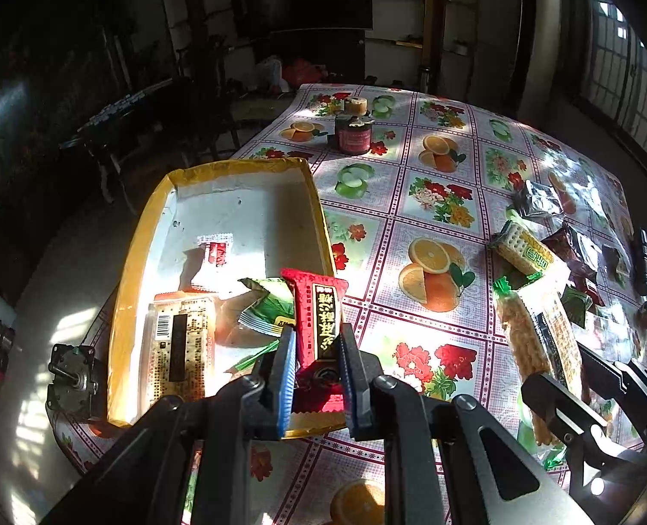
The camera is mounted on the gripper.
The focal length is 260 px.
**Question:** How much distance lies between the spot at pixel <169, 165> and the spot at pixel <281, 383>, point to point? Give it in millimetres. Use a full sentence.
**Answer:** As the crow flies, the spot at pixel <169, 165> to the spot at pixel <281, 383> is 1551 millimetres.

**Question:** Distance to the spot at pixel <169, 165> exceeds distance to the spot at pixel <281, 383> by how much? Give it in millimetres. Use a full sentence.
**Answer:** The offset in depth of the spot at pixel <169, 165> relative to the spot at pixel <281, 383> is 1157 millimetres.

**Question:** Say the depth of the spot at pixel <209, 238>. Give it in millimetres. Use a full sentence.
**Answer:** The distance between the camera and the spot at pixel <209, 238> comes out to 259 millimetres.

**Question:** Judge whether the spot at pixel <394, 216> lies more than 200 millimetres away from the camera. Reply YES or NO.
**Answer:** YES.

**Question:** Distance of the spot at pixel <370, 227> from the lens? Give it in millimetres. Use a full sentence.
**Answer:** The depth of the spot at pixel <370, 227> is 289 millimetres.

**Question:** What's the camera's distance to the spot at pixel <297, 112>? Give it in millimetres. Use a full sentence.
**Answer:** In this image, the depth of the spot at pixel <297, 112> is roughly 498 millimetres.

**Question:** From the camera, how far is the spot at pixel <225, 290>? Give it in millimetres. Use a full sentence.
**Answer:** The spot at pixel <225, 290> has a depth from the camera of 222 millimetres.

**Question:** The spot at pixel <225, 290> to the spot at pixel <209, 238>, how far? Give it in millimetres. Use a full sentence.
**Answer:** As the crow flies, the spot at pixel <225, 290> to the spot at pixel <209, 238> is 71 millimetres.

